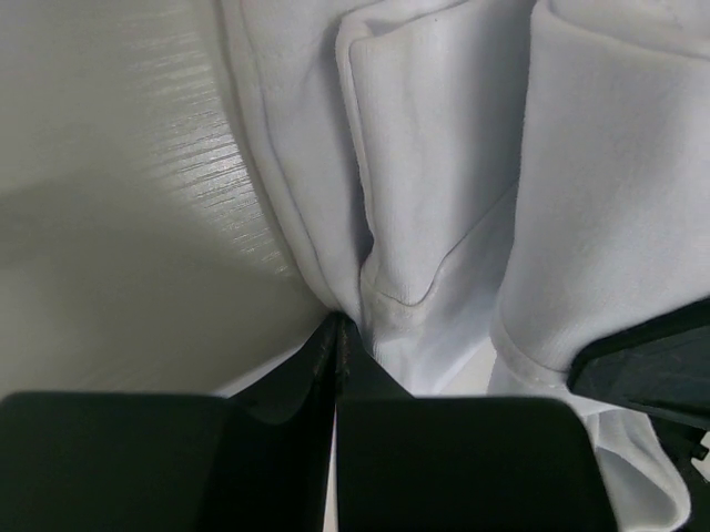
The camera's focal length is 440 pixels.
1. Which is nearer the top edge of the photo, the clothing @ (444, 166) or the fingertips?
the clothing @ (444, 166)
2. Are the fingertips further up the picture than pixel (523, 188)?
no
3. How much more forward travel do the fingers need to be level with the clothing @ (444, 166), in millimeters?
around 31 millimeters
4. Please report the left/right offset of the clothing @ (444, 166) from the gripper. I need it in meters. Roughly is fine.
right 0.03 meters
